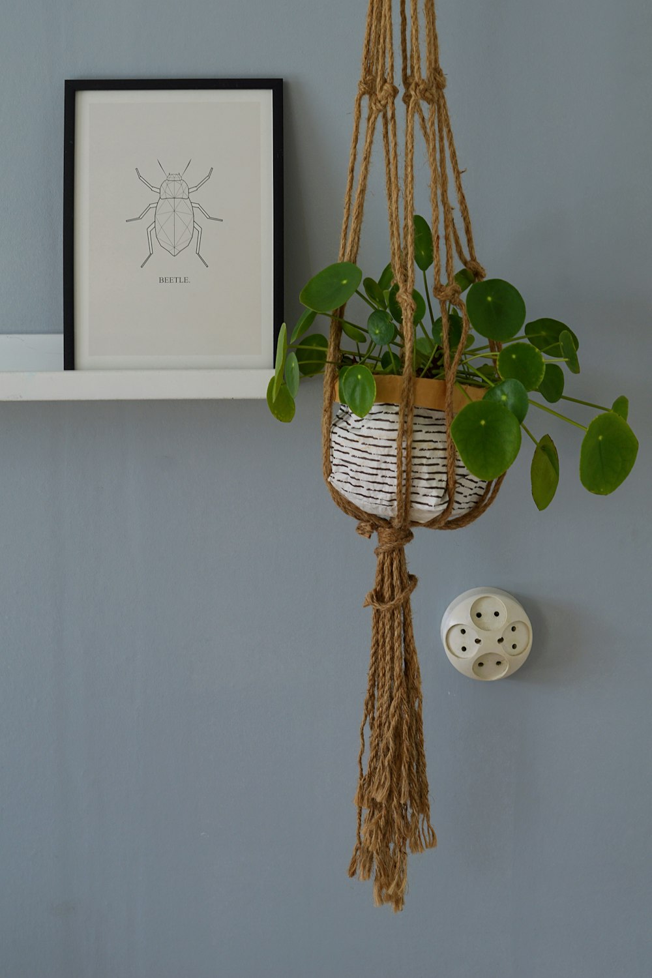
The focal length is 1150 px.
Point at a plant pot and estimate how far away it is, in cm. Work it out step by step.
Location: (379, 454)
Opposite edges: (330, 434), (485, 483)
Apparent span = √((485 − 330)² + (483 − 434)²) = 163 px
Physical span ≈ 16.0 cm
Depth = focal length × physical span ÷ apparent span = 1150 × 16.0 ÷ 163 = 112.9 cm
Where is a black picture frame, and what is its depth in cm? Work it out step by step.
Location: (167, 86)
Opposite edges: (64, 254), (283, 94)
Apparent span = √((283 − 64)² + (254 − 94)²) = 271 px
Physical span ≈ 31.5 cm
Depth = focal length × physical span ÷ apparent span = 1150 × 31.5 ÷ 271 = 133.7 cm
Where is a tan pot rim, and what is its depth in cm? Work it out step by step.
Location: (421, 393)
Opposite edges: (335, 385), (482, 397)
Apparent span = √((482 − 335)² + (397 − 385)²) = 147 px
Physical span ≈ 14.4 cm
Depth = focal length × physical span ÷ apparent span = 1150 × 14.4 ÷ 147 = 112.7 cm
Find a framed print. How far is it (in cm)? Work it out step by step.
Location: (171, 223)
Opposite edges: (165, 368), (177, 80)
Apparent span = √((177 − 165)² + (368 − 80)²) = 288 px
Physical span ≈ 33.5 cm
Depth = focal length × physical span ÷ apparent span = 1150 × 33.5 ÷ 288 = 133.8 cm
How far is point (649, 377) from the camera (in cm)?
137.1
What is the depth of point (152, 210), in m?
1.34
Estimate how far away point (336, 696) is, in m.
1.41
